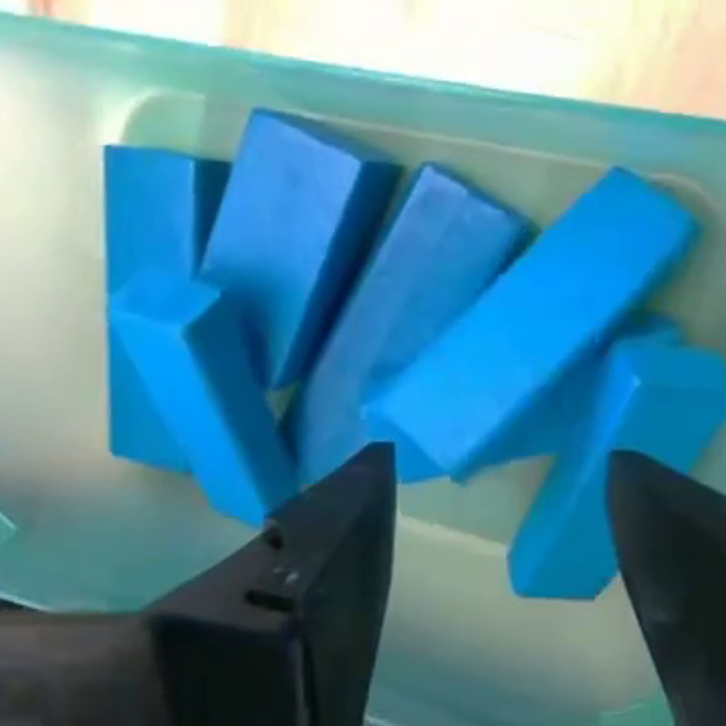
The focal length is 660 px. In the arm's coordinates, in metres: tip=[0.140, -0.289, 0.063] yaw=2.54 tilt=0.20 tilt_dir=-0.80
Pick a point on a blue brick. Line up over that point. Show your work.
Blue brick: at (454, 238)
Going straight down, the gripper lands at: (519, 401)
Gap right in the picture ~ -0.018 m
Gap up in the picture ~ 0.034 m
Picture right, in the arm's axes = (cos(yaw), sin(yaw)) = (cos(2.54), sin(2.54)) = (-0.824, 0.566)
Picture up, in the arm's axes = (-sin(yaw), cos(yaw)) = (-0.566, -0.824)
Move = gap right * picture right + gap up * picture up = -0.018 * (-0.824, 0.566) + 0.034 * (-0.566, -0.824) = (-0.004, -0.038) m
Target = tip + move = (0.140, -0.289) + (-0.004, -0.038) = (0.136, -0.327) m
Distance to move = sqrt((-0.004)**2 + (-0.038)**2) = 0.038 m
Already lined up (within 0.02 m)? 0.038 >= 0.02, so no
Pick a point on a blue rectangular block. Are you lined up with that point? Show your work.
Blue rectangular block: at (551, 305)
Going straight down, the gripper lands at: (519, 401)
Gap right in the picture ~ 0.005 m
Gap up in the picture ~ 0.021 m
Picture right, in the arm's axes = (cos(yaw), sin(yaw)) = (cos(2.54), sin(2.54)) = (-0.824, 0.566)
Picture up, in the arm's axes = (-sin(yaw), cos(yaw)) = (-0.566, -0.824)
Move = gap right * picture right + gap up * picture up = 0.005 * (-0.824, 0.566) + 0.021 * (-0.566, -0.824) = (-0.016, -0.014) m
Target = tip + move = (0.140, -0.289) + (-0.016, -0.014) = (0.124, -0.303) m
Distance to move = sqrt((-0.016)**2 + (-0.014)**2) = 0.021 m
Lined up (within 0.02 m)? 0.021 >= 0.02, so no
